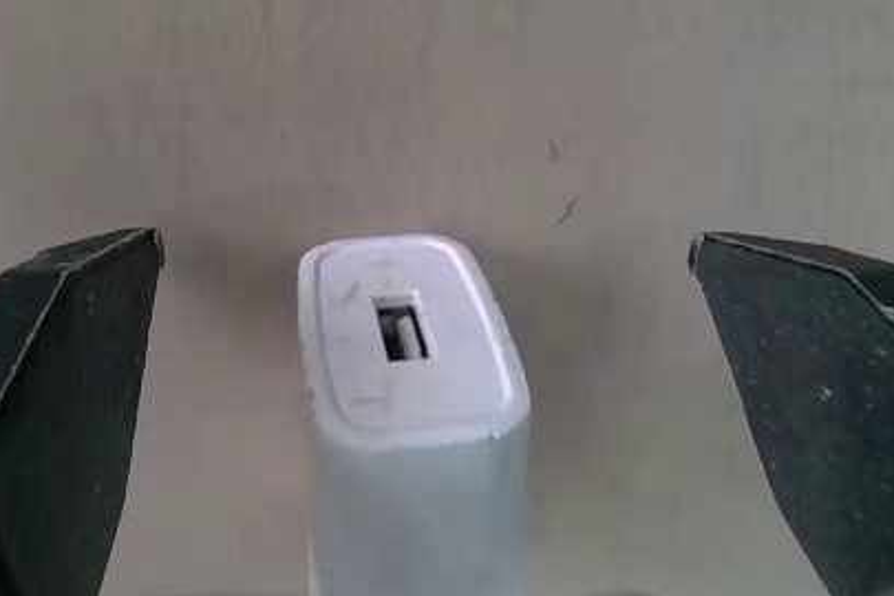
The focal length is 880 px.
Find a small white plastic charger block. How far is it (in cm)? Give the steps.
Position in the image: (420, 400)
Opposite edges: (316, 460), (526, 450)
Span in the image = √((526 − 316)² + (460 − 450)²) = 210 px
True span ≈ 2.1 cm
Depth = focal length × true span ÷ span in the image = 880 × 2.1 ÷ 210 = 8.8 cm
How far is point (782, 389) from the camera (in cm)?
8.7
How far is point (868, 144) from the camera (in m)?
0.12
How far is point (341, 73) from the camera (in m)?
0.11
